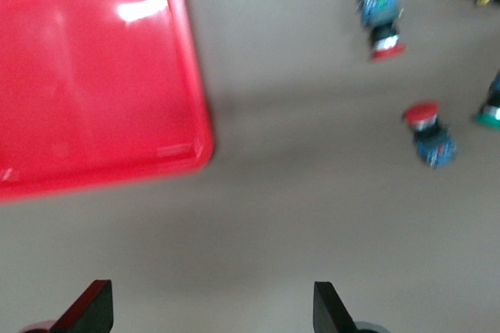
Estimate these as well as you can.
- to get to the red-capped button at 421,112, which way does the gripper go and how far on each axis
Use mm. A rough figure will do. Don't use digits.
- Two hundred thirty-nine millimetres right, then ninety-eight millimetres up, then two hundred sixty-four millimetres forward
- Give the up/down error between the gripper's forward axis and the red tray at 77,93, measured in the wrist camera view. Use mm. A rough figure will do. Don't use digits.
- One hundred twenty-two millimetres up
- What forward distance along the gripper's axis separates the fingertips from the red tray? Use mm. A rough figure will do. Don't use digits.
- Two hundred eighty millimetres
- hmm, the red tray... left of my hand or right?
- Left
